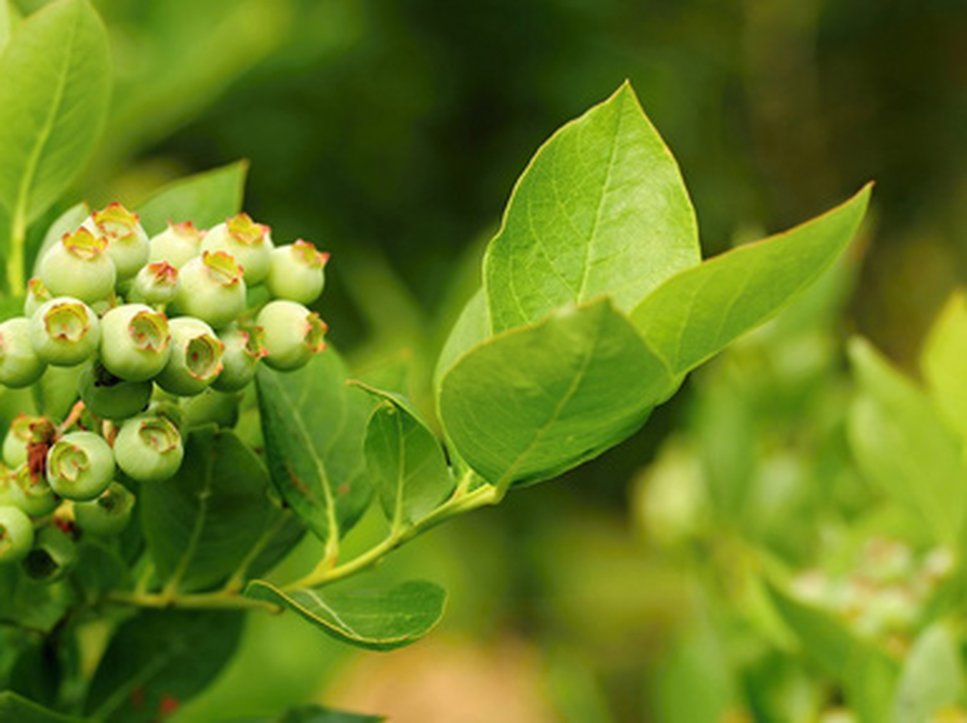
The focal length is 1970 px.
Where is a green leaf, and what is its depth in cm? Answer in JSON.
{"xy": [591, 219], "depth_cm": 24.2}
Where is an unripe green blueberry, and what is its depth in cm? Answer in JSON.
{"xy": [79, 267], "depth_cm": 23.1}
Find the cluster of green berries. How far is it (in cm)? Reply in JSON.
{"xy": [134, 367], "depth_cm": 22.7}
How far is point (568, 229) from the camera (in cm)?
24.2
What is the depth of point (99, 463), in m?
0.233
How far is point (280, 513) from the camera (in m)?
0.271
